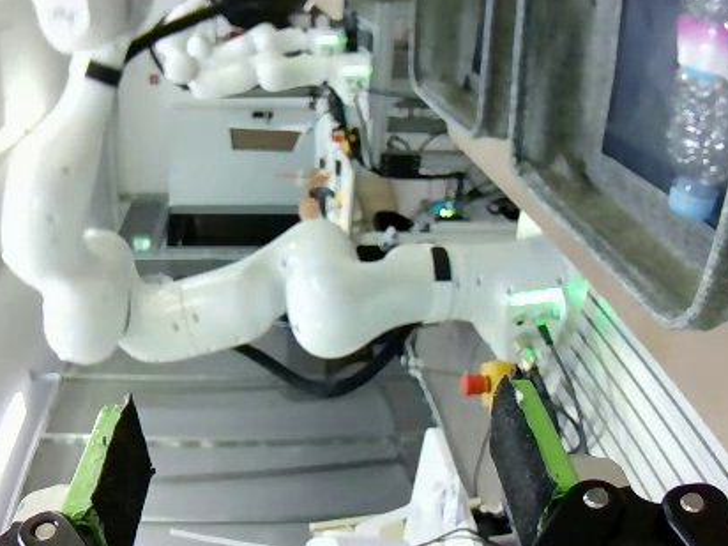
**Question:** distance camera pixel <591, 6>
(A) 1.61 meters
(B) 0.90 meters
(C) 0.50 meters
**Answer:** C

**Question:** depth of pixel <405, 453>
(A) 3.90 meters
(B) 2.72 meters
(C) 1.89 meters
**Answer:** A

**Question:** Based on this photo, what's the distance between pixel <566, 290> and pixel <221, 398>?
(A) 15.48 meters
(B) 7.20 meters
(C) 3.34 meters
**Answer:** C

**Question:** Along the viewing direction, how far away is pixel <57, 410>?
(A) 3.44 meters
(B) 5.12 meters
(C) 11.29 meters
(D) 7.60 meters
**Answer:** A

**Question:** Depth-wise, pixel <221, 398> or pixel <566, 290>: which comes first?
(A) pixel <566, 290>
(B) pixel <221, 398>
**Answer:** A

**Question:** Is pixel <34, 55> further away from the camera than pixel <698, 250>?
(A) Yes
(B) No
**Answer:** A

